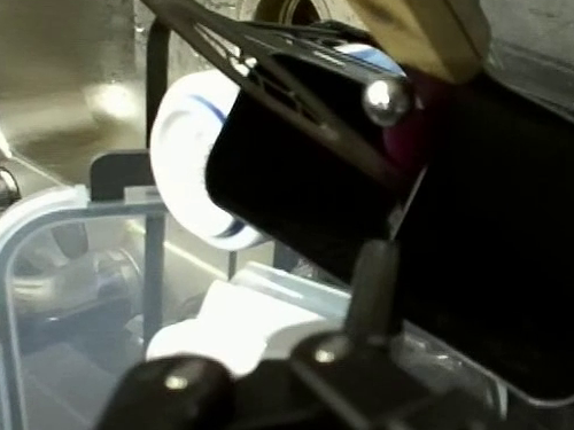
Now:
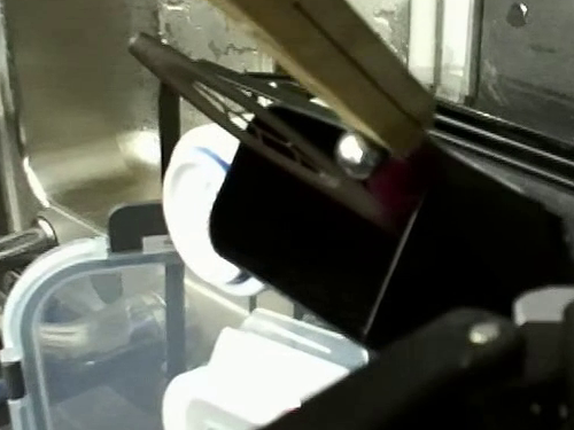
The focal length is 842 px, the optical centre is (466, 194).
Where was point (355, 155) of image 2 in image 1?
[382, 101]
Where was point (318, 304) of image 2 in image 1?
[322, 257]
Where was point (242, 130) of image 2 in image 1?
[244, 76]
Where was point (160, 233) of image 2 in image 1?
[144, 183]
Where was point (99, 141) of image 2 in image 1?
[64, 93]
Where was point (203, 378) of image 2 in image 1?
[191, 331]
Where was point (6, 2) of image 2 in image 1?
out of view
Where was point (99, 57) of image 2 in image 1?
[67, 6]
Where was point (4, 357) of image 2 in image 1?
out of view
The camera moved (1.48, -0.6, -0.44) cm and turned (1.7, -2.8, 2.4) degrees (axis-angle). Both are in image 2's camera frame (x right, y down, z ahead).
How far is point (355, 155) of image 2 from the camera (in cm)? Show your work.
Same point in image 1: (382, 101)
Lens distortion: small
Without the rotation = (382, 101) rotated by (-1.7, 2.8, -2.4) degrees = (420, 129)
Parallax in x = 420 - 355 = 65 px
Pixels from centre = 420 - 466 = -46 px
Depth = (focal length * move right - pixels from centre * move ahead) / parallax = (842 * 1.48 - (-46) * (-0.44)) / 65 = (1246.16 - 20.24) / 65 = 1225.92 / 65 = 18.9 cm
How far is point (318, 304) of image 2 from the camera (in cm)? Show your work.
Same point in image 1: (322, 257)
Lens distortion: small
Without the rotation = (322, 257) rotated by (-1.7, 2.8, -2.4) degrees = (367, 287)
Parallax in x = 367 - 318 = 49 px
Pixels from centre = 367 - 466 = -99 px
Depth = (focal length * move right - pixels from centre * move ahead) / parallax = (842 * 1.48 - (-99) * (-0.44)) / 49 = (1246.16 - 43.56) / 49 = 1202.6 / 49 = 24.5 cm
